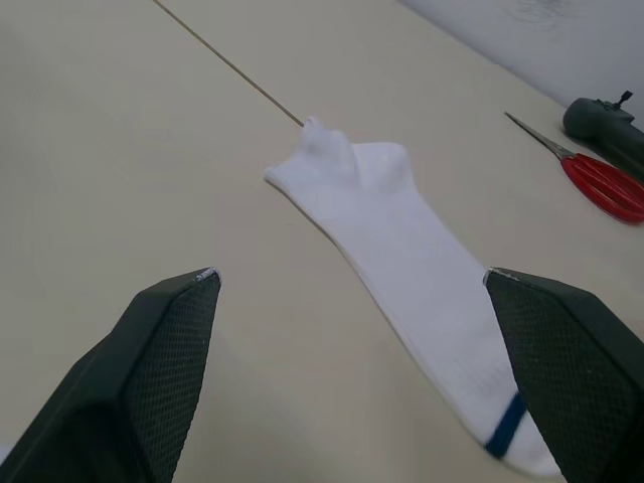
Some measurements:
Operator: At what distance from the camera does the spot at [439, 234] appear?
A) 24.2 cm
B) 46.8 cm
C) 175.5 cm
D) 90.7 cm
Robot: A
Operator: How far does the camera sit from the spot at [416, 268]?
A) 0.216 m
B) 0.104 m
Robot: A
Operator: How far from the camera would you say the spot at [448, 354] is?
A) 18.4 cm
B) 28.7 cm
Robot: A
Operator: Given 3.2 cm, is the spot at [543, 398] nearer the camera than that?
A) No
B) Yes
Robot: A
